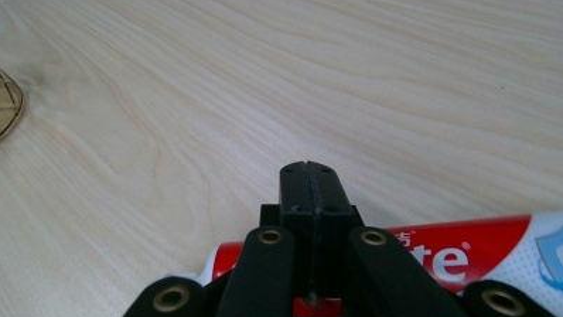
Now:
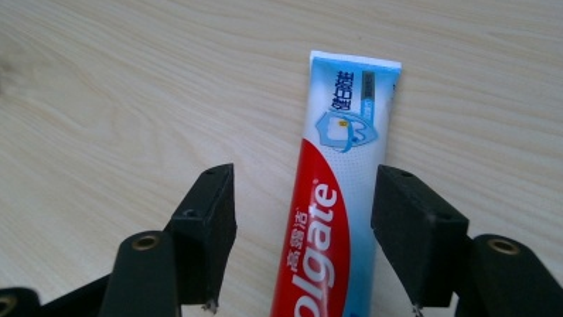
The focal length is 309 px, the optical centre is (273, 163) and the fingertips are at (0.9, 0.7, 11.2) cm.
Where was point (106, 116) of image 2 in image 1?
[147, 162]
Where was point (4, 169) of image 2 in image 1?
[14, 220]
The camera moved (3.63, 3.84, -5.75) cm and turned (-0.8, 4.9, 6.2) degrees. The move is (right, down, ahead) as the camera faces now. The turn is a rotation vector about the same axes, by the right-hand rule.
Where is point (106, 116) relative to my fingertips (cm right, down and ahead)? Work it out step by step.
Match in image 1: (147, 162)
Lens distortion: small
Without the rotation = (147, 162) rotated by (0.8, -4.9, -6.2) degrees = (115, 173)
Shift in y = 173 − 116 = 57 px
Pixels from centre = 173 − 163 = 10 px
Depth = (focal length × move down − pixels from centre × move ahead) / shift = (309 × 3.84 − 10 × (-5.75)) / 57 = (1186.56 − (-57.5)) / 57 = 1244.06 / 57 = 21.8 cm
Right of the camera ≈ -11.9 cm
Down from the camera ≈ -3.4 cm
From the fingertips = (right, down, depth) − fingertips = (-11.9, -3.4, 21.8) − (0.9, 0.7, 11.2) = (-12.8, -4.1, 10.6) cm
Between the fingers? no
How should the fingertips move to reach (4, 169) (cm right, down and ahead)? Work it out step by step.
Match in image 1: (14, 220)
Lens distortion: small
Without the rotation = (14, 220) rotated by (0.8, -4.9, -6.2) degrees = (-25, 251)
Shift in y = 251 − 169 = 82 px
Pixels from centre = 251 − 163 = 88 px
Depth = (focal length × move down − pixels from centre × move ahead) / shift = (309 × 3.84 − 88 × (-5.75)) / 82 = (1186.56 − (-506)) / 82 = 1692.56 / 82 = 20.6 cm
Right of the camera ≈ -18.1 cm
Down from the camera ≈ 0.3 cm
From the fingertips = (right, down, depth) − fingertips = (-18.1, 0.3, 20.6) − (0.9, 0.7, 11.2) = (-19.0, -0.4, 9.4) cm
Between the fingers? no
